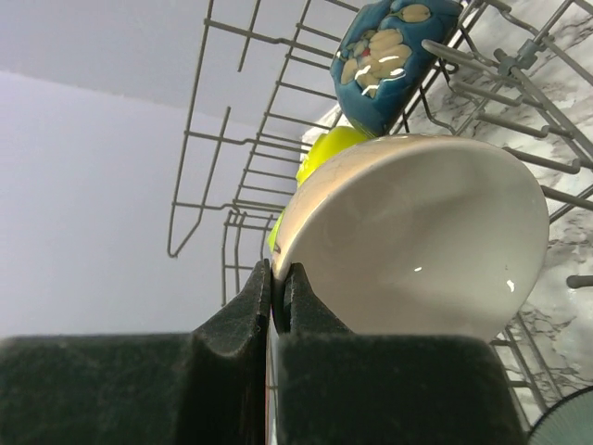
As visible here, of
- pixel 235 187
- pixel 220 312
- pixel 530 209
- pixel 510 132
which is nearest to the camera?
pixel 220 312

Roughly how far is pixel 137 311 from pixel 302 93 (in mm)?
477

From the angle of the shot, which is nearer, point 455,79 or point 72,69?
point 455,79

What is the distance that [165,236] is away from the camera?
67.2 cm

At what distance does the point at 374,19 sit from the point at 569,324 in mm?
252

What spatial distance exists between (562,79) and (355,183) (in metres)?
0.25

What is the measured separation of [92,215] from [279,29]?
0.45 meters

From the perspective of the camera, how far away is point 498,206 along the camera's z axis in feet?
0.49

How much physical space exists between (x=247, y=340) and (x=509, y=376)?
0.28m

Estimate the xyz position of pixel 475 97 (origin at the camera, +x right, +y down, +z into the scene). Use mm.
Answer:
(164, -119, 335)

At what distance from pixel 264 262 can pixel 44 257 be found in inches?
24.16

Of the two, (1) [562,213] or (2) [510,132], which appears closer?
(1) [562,213]

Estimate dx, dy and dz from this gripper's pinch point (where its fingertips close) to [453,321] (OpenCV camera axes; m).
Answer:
(0.081, 0.027, 0.026)

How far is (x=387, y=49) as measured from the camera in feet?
0.84

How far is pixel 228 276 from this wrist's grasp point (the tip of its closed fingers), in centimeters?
58.4

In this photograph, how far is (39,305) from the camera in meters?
0.59

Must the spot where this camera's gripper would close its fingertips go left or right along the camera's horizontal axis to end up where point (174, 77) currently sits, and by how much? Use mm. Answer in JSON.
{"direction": "left", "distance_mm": 197}

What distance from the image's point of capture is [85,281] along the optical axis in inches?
24.30

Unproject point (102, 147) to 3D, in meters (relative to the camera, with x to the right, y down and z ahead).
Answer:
(-0.353, -0.138, 0.645)

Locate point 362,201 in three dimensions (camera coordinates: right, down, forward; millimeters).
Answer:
(27, -10, 156)

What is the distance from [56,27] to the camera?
484mm

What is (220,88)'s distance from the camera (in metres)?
0.61

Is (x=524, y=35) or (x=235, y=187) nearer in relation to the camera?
(x=524, y=35)

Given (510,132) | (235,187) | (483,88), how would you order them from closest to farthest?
(510,132) → (483,88) → (235,187)

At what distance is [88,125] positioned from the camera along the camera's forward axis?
640 millimetres

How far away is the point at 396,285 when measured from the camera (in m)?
0.18

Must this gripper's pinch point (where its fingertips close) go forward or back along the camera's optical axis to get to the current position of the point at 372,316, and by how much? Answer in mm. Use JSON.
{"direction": "forward", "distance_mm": 30}
